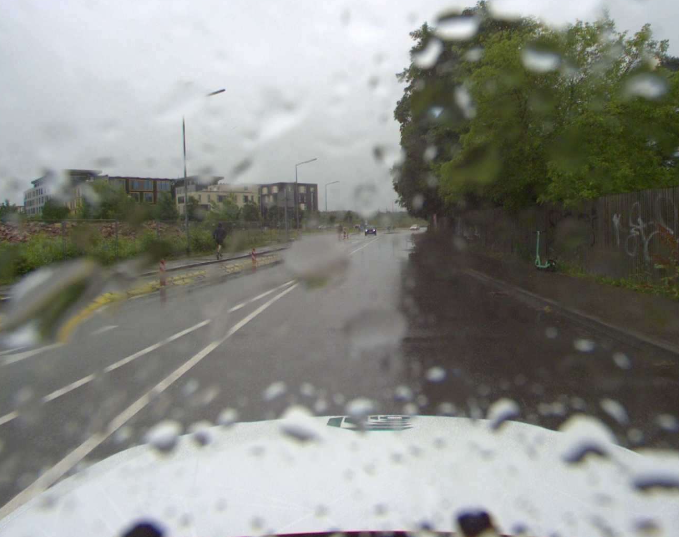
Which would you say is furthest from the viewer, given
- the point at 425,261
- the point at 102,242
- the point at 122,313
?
the point at 425,261

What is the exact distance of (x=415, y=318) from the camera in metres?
8.34

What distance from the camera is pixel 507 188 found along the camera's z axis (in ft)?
51.4

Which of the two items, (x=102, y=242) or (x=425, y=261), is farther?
(x=425, y=261)

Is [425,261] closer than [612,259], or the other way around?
[612,259]

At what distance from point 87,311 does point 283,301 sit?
384 cm

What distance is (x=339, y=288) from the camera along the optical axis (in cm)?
1252

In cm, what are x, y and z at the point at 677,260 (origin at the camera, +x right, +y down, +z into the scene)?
(627, -15, 914)

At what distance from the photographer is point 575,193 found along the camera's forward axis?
12916mm

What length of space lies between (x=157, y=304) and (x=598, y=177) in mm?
12317

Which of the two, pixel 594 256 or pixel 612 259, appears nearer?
pixel 612 259

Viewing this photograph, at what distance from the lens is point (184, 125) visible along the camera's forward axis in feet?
89.0

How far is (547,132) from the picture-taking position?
14777 millimetres

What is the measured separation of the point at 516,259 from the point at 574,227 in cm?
395

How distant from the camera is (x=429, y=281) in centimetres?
6832

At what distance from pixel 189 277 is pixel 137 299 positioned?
133 inches

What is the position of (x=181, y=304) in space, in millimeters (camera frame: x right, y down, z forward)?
(-4267, 937, 14147)

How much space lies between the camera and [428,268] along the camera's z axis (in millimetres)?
68355

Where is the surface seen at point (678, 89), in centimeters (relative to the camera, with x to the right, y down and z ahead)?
(1048, -544, 1475)

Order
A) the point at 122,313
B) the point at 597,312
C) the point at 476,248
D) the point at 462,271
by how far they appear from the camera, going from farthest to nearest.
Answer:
the point at 476,248
the point at 462,271
the point at 122,313
the point at 597,312

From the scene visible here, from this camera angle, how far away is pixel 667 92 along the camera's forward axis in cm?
1419

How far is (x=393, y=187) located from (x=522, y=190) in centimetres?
2222

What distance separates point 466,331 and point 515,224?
1348 cm
